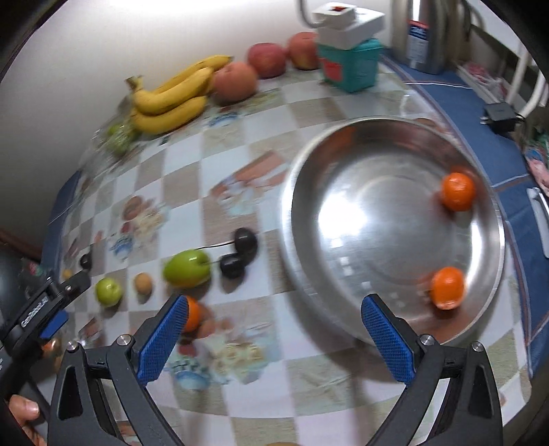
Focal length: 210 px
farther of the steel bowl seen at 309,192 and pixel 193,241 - pixel 193,241
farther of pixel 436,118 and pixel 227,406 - pixel 436,118
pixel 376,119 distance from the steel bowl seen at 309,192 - 4.5 inches
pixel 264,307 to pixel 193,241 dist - 4.2 inches
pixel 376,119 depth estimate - 7.1 inches
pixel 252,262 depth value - 7.8 inches
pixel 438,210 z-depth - 6.6 inches
